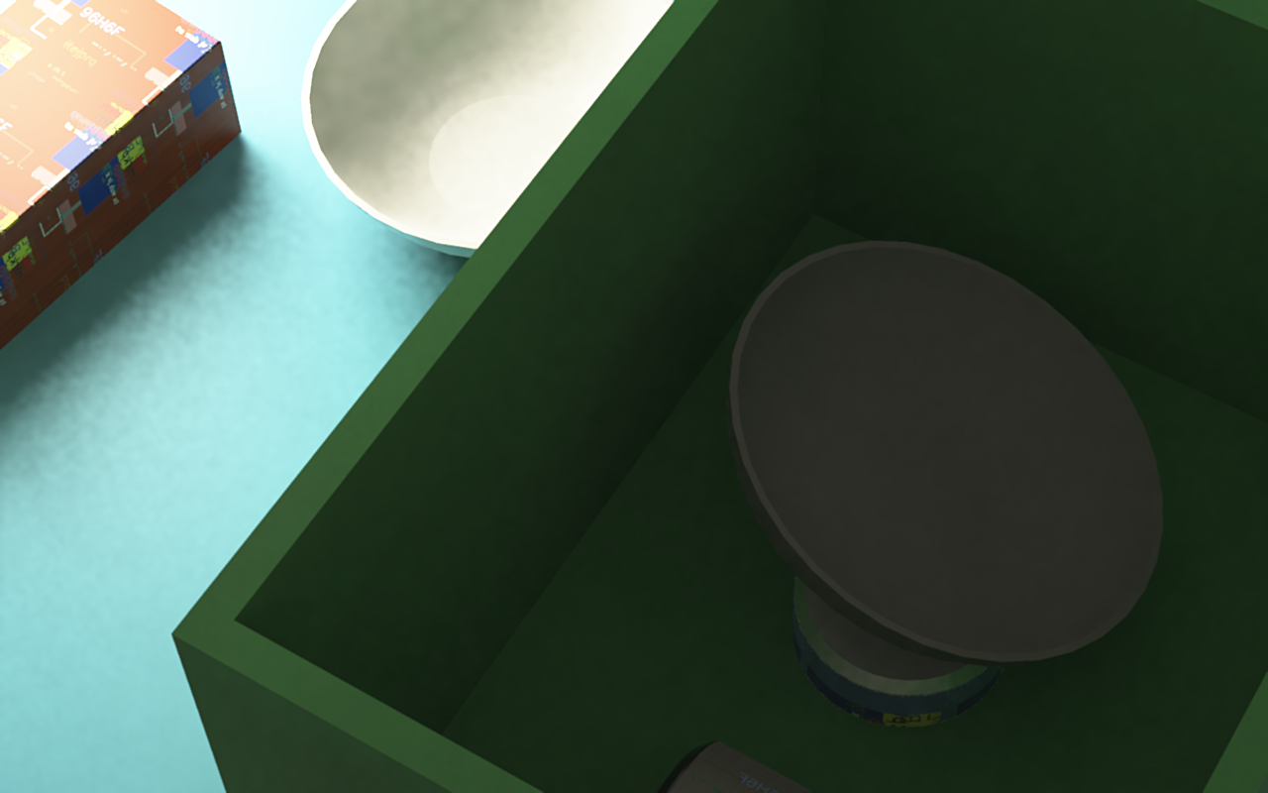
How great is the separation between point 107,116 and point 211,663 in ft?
1.266

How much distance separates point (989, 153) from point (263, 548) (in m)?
0.380

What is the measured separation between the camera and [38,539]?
3.507ft

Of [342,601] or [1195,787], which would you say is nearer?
[342,601]

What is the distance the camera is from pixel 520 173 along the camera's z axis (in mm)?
1163

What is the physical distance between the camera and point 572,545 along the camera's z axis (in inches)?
41.48

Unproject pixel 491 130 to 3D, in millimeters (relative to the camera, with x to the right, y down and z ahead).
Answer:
(-63, -119, 1178)

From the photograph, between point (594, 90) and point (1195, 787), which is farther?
point (594, 90)

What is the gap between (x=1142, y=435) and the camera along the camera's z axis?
1.012m

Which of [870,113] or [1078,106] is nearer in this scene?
[1078,106]

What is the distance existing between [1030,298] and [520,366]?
0.226 m

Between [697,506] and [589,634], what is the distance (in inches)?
2.86

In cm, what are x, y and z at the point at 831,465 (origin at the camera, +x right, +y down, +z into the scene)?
(7.5, 2.6, 100.1)

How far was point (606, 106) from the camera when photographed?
904mm

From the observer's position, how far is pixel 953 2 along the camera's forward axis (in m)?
0.996

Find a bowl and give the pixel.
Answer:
(942, 455)

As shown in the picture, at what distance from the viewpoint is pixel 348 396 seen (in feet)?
3.624

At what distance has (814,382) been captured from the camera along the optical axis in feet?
3.327
